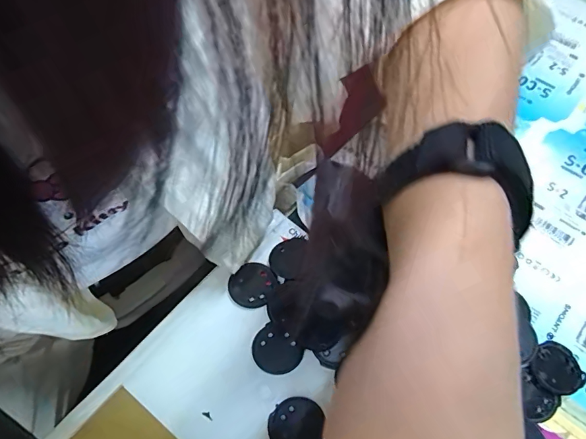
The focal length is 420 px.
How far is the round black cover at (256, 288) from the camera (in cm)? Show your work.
Endpoints: (227, 283), (280, 283)
Real size ≈ 3.2 cm
Apparent size = 280 − 227 = 53 px
Distance from the camera = focal length × real size ÷ apparent size = 420 × 3.2 ÷ 53 = 25.4 cm
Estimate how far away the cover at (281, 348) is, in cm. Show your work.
Endpoints: (256, 334), (294, 369)
Real size ≈ 3.0 cm
Apparent size = √((294 − 256)² + (369 − 334)²) = 52 px
Distance from the camera = focal length × real size ÷ apparent size = 420 × 3.0 ÷ 52 = 24.2 cm
